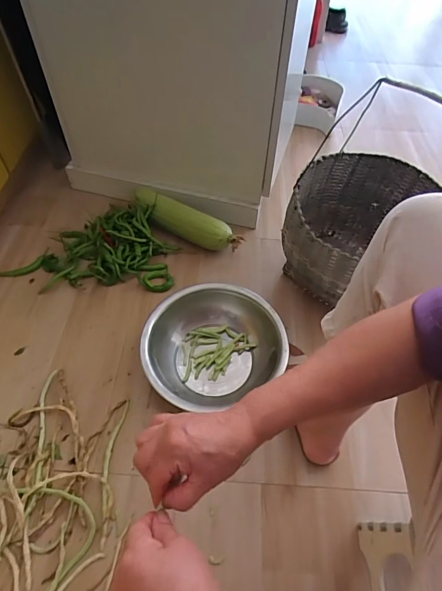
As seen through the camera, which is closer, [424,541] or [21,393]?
[424,541]

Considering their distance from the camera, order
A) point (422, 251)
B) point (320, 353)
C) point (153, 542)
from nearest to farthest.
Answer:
point (153, 542)
point (320, 353)
point (422, 251)

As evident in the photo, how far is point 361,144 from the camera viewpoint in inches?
54.77

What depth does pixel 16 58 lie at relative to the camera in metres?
0.911

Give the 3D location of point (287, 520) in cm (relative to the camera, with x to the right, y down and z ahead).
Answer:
(11.0, 37.0, 63.7)

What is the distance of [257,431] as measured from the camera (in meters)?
0.359

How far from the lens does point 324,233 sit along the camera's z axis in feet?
3.295

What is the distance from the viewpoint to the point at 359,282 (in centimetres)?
51.1

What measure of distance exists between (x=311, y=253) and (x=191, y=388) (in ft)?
1.164

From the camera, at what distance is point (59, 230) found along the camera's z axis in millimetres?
1012

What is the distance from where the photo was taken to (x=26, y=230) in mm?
1008

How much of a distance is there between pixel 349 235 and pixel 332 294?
283mm

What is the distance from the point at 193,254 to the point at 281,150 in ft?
2.435

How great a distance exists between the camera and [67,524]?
0.617 m

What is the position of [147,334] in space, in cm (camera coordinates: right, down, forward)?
(-14.1, 7.5, 73.1)

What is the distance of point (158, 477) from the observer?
34.9 centimetres

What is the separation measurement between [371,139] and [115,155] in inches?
36.65

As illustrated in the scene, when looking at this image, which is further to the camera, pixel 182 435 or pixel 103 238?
pixel 103 238

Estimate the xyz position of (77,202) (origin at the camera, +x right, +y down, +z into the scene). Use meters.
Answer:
(-0.408, -0.263, 1.076)

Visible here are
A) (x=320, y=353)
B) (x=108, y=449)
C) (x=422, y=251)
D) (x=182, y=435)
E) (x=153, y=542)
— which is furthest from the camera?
(x=108, y=449)

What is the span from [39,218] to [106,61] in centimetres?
46.6

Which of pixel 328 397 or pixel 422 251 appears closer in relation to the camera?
pixel 328 397

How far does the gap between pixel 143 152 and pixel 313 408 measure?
0.889 m
